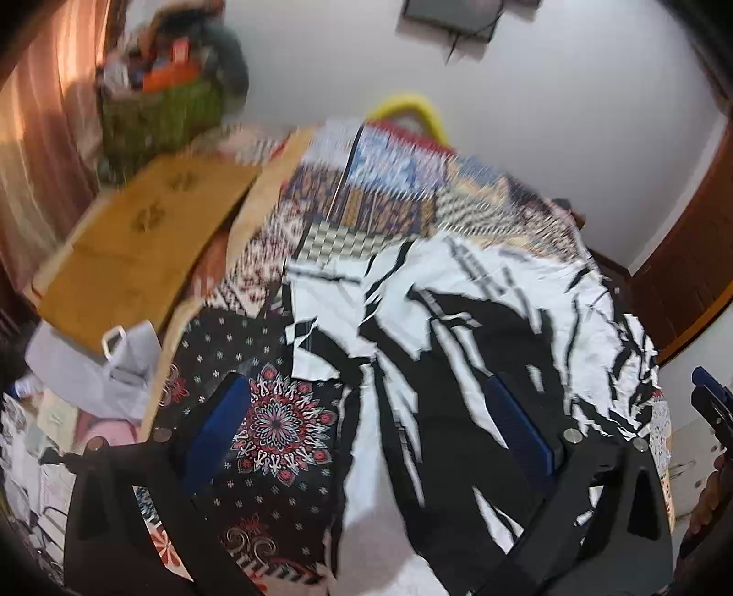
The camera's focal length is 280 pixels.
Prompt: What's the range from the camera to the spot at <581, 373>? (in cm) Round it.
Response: Roughly 27 centimeters.

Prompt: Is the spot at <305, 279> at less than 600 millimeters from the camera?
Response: yes

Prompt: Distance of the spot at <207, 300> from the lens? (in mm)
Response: Estimated at 270 millimeters.

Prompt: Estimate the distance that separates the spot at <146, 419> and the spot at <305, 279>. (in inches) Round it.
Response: The distance is about 10 inches.

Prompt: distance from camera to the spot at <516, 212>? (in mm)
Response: The spot at <516, 212> sits about 578 millimeters away.

